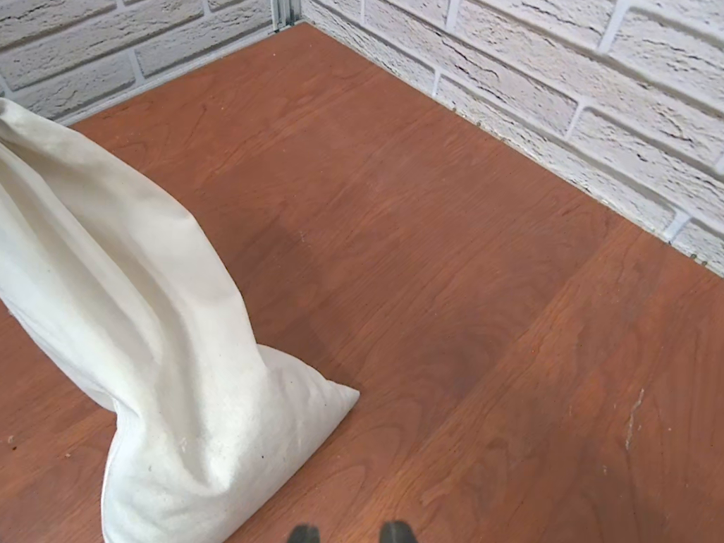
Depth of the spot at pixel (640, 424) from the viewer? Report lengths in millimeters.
360 millimeters
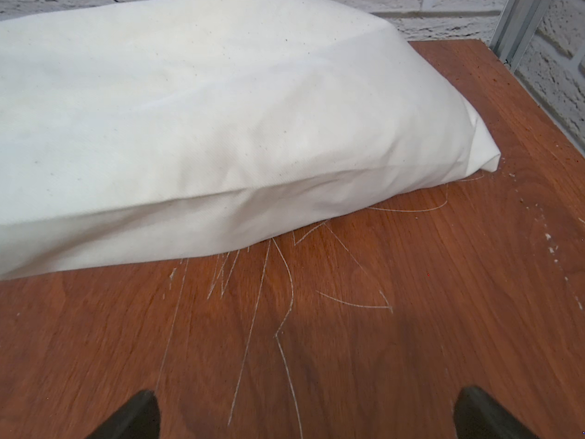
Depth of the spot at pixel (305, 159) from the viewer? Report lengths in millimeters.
163 millimeters
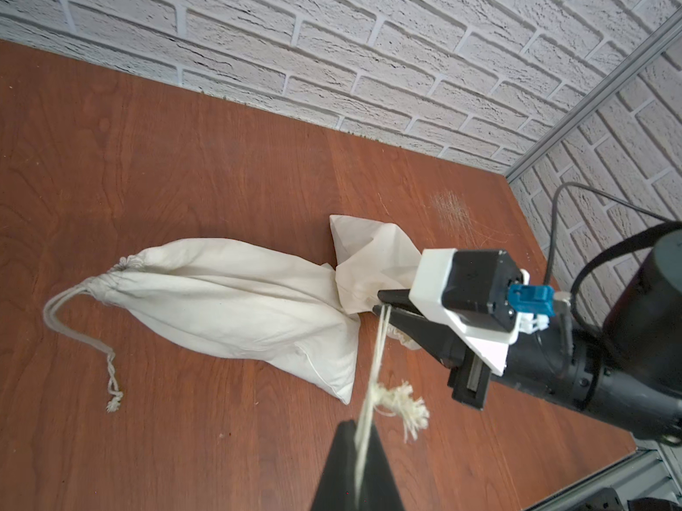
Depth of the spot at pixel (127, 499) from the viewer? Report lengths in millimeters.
278 millimeters
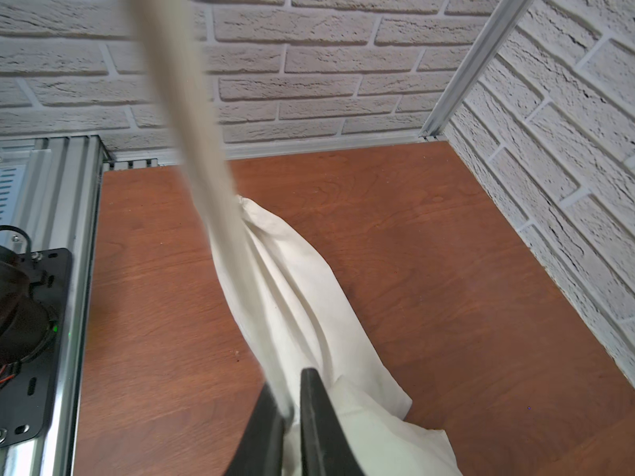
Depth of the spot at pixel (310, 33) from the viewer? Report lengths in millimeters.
419 millimeters
